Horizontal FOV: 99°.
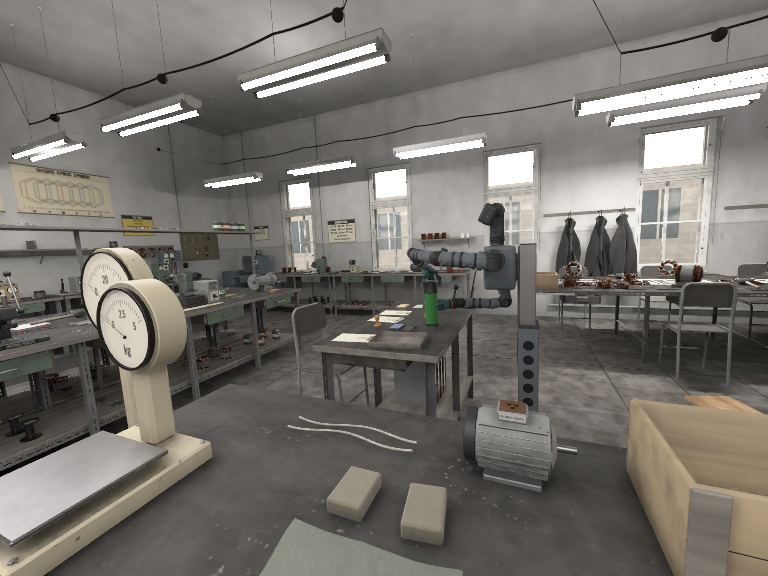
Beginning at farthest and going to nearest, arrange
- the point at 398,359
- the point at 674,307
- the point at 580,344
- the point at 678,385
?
the point at 674,307 > the point at 580,344 > the point at 678,385 > the point at 398,359

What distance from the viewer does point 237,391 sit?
3.815ft

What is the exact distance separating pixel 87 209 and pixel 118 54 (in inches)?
93.94

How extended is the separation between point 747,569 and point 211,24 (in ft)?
17.92

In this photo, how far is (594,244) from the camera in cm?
488.0

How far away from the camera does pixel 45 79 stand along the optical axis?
4.78 meters

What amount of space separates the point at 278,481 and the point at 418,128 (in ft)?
20.17

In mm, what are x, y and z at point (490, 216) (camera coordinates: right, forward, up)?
(523, 1613, 351)

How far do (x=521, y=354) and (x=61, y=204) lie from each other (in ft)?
21.83

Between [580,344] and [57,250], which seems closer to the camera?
[580,344]

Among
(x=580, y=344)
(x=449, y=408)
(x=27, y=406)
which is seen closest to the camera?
(x=449, y=408)

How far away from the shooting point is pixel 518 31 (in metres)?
4.24

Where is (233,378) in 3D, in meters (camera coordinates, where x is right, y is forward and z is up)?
(-1.554, 3.389, -0.935)

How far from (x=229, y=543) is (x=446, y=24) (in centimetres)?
516.9

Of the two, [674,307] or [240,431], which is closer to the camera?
[240,431]

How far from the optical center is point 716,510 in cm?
41.3

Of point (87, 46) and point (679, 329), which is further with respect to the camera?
point (87, 46)

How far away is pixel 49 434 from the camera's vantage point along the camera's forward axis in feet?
6.82

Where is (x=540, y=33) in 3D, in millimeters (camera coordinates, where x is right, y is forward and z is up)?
(2052, 4303, 3337)

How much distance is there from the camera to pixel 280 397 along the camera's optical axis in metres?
1.10

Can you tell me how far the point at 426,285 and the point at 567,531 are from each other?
1.44 meters

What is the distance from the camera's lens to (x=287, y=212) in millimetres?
7218

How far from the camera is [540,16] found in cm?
397.4
